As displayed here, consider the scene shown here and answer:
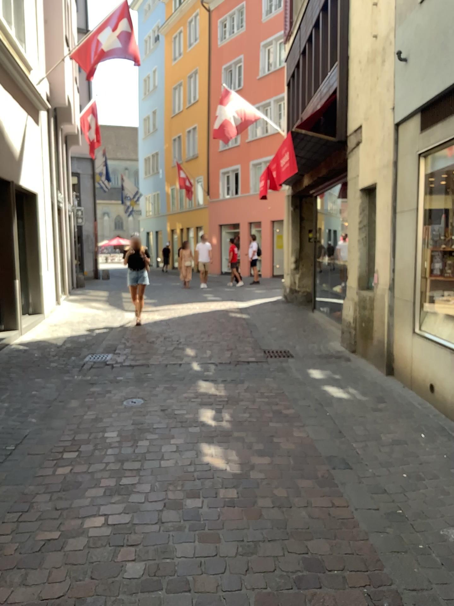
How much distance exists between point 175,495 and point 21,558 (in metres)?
0.84

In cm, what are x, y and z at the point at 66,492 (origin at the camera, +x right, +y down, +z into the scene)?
(-92, 109, 291)

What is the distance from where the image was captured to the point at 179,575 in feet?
7.04

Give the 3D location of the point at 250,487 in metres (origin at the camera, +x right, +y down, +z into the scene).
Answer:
(0.13, 1.07, 2.93)

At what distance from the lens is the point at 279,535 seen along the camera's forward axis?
2.45 meters

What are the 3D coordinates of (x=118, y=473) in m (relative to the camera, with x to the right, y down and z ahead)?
(-0.67, 1.05, 3.12)

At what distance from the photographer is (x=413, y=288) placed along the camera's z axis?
476 cm

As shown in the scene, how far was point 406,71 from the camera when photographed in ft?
15.2

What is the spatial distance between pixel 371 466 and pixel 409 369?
71.4 inches

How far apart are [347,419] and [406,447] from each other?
0.67 meters

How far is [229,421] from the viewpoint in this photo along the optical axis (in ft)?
13.3

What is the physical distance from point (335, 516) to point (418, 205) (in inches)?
119

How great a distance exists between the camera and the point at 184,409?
14.3 feet

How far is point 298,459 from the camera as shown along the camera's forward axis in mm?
3350

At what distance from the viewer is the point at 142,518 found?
2.60m

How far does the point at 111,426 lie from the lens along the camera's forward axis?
3961mm

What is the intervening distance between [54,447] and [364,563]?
225 cm
